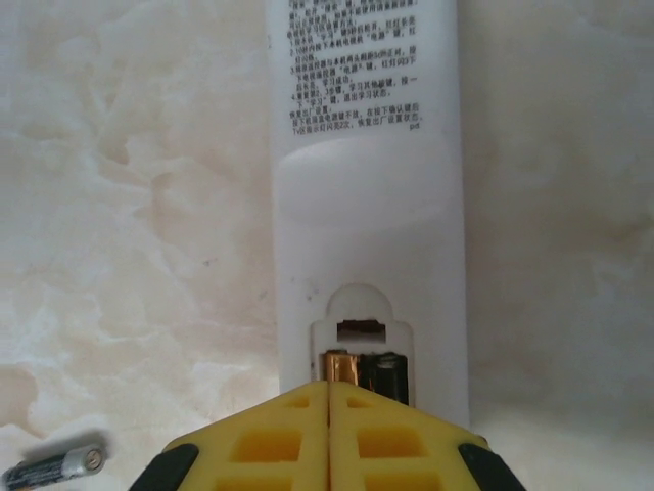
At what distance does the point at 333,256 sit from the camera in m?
0.098

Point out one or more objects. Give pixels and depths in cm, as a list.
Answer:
- copper-ended battery (345,366): 9.8 cm
- white remote control (362,206): 9.5 cm

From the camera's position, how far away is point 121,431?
0.465 feet

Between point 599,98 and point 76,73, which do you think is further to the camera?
point 76,73

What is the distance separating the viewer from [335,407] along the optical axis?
0.076 metres

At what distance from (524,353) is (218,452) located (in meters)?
0.081

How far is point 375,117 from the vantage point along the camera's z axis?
0.094 metres

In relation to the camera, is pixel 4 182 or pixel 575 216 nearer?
pixel 575 216

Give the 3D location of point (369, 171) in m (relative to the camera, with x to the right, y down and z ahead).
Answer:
(0.010, -0.018, 0.094)

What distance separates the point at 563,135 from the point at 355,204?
2.18 inches

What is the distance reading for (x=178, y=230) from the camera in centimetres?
13.2

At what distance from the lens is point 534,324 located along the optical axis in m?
0.103

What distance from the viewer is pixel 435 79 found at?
0.090m

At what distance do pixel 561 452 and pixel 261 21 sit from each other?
0.147 metres

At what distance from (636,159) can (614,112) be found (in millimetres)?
12

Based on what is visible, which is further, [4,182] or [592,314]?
[4,182]

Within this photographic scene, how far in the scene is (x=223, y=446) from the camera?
2.50 inches

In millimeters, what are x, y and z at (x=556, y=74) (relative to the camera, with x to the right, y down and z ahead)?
(57, -44, 99)
